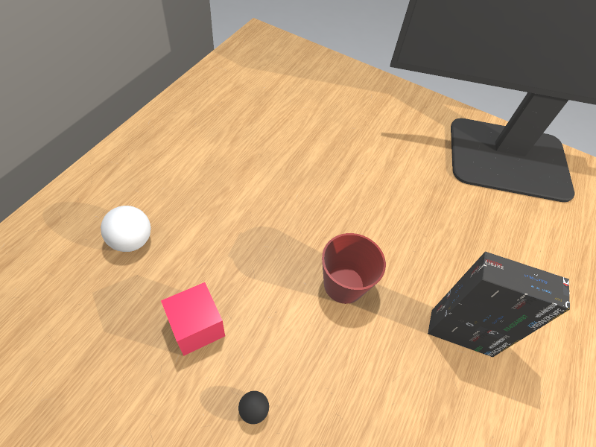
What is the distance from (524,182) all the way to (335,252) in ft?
1.322

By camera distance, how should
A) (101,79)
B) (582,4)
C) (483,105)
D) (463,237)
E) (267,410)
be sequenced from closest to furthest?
(267,410)
(582,4)
(463,237)
(101,79)
(483,105)

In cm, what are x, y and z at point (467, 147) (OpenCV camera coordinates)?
(32.1, -14.3, 79.2)

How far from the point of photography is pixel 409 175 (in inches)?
29.68

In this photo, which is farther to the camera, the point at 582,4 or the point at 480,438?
the point at 582,4

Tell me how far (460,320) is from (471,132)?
0.436 meters

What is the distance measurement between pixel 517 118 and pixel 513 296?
412 millimetres

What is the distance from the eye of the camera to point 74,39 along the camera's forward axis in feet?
2.471

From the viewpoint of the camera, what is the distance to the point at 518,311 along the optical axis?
470mm

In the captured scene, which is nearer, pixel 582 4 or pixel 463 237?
pixel 582 4

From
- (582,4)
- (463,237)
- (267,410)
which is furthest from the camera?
(463,237)

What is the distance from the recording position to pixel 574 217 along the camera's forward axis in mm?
732

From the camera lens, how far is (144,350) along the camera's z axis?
543mm

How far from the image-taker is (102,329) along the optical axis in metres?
0.553

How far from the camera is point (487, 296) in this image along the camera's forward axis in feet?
1.531

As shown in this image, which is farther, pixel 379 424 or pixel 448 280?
pixel 448 280

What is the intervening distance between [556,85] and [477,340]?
0.420m

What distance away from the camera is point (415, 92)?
2.911 feet

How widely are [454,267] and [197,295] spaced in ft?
1.285

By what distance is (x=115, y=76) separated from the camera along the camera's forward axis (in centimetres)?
87.9

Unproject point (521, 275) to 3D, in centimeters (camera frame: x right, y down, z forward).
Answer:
(24.3, 5.6, 45.3)

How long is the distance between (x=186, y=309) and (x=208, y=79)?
0.526 m

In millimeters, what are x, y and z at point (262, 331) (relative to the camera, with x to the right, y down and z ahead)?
(-48, 148, 570)
